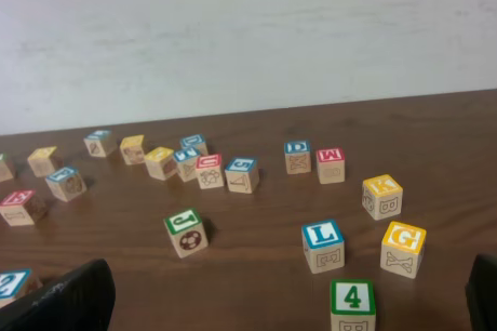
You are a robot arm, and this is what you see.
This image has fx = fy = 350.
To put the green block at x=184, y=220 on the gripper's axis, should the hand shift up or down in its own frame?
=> down
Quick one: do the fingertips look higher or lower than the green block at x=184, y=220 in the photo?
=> lower
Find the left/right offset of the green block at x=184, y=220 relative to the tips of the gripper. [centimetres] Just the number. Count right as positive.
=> -10
